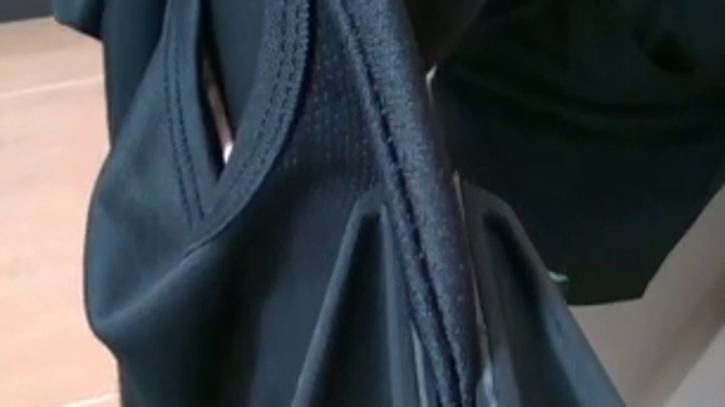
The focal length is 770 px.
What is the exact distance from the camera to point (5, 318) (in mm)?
1369

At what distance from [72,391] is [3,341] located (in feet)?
0.531

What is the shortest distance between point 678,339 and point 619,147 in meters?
0.316

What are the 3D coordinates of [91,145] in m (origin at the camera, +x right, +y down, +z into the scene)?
(-0.584, -0.123, 1.663)

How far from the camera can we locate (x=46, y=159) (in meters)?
1.622

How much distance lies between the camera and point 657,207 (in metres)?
0.617

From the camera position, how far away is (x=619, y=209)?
2.061 ft

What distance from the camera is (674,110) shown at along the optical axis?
56.5 centimetres

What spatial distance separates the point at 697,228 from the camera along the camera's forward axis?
2.468 ft

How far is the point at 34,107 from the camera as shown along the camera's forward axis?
171.5 centimetres

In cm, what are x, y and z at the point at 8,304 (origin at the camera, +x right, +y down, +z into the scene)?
(-64.4, 18.4, 138.8)

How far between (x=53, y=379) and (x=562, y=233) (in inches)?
39.06

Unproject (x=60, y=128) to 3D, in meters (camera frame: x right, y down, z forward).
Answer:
(-0.658, -0.161, 1.684)

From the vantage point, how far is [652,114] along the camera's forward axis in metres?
0.569

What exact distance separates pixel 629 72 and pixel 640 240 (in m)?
0.163

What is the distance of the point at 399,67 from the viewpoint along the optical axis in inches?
4.50
